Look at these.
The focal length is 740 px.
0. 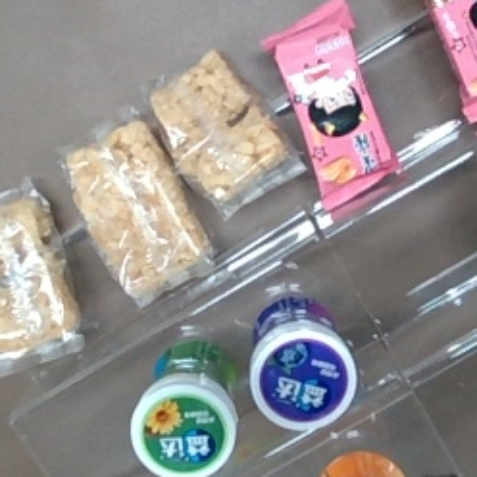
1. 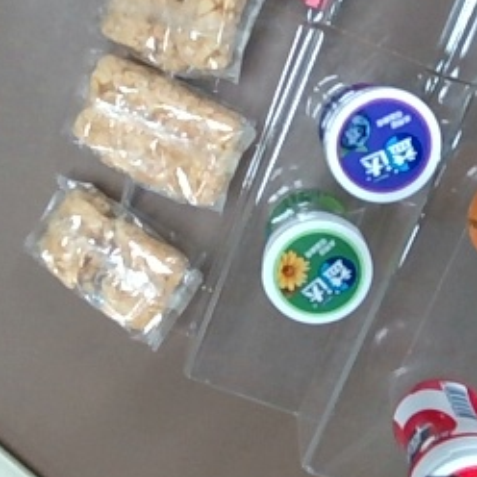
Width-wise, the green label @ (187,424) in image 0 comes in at 4.3 cm.
